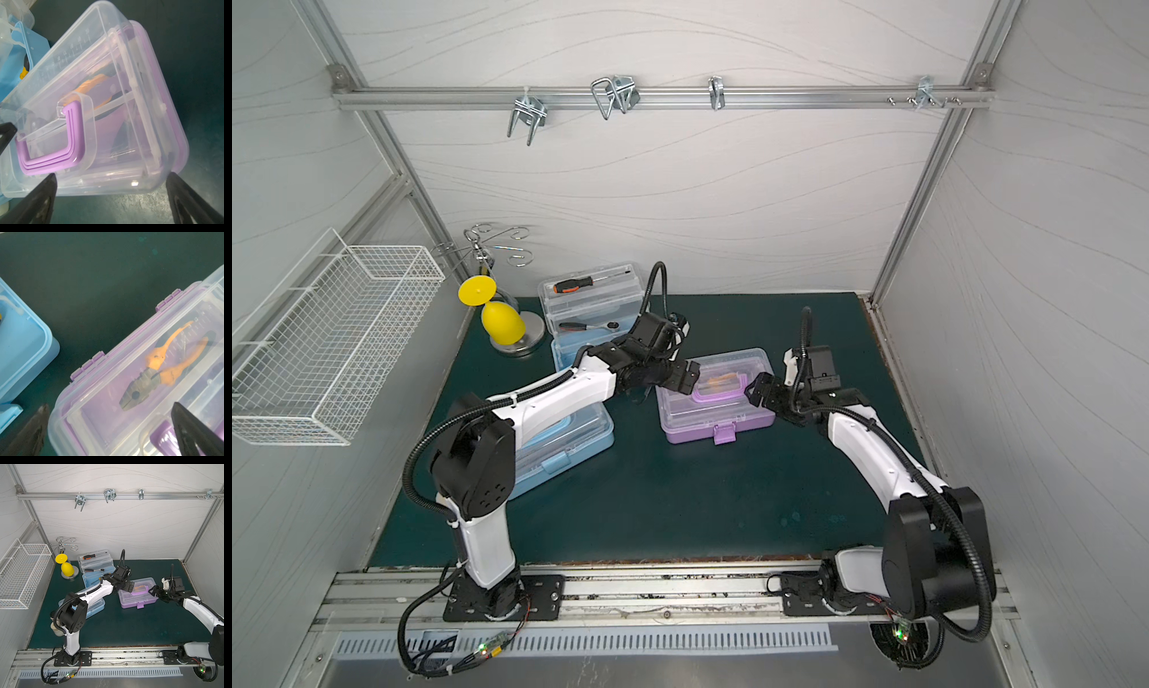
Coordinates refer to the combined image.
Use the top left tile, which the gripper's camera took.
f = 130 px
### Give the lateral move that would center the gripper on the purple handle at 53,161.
Just about 6.0 cm to the left.

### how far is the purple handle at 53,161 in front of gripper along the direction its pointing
The purple handle at 53,161: 3.8 cm.

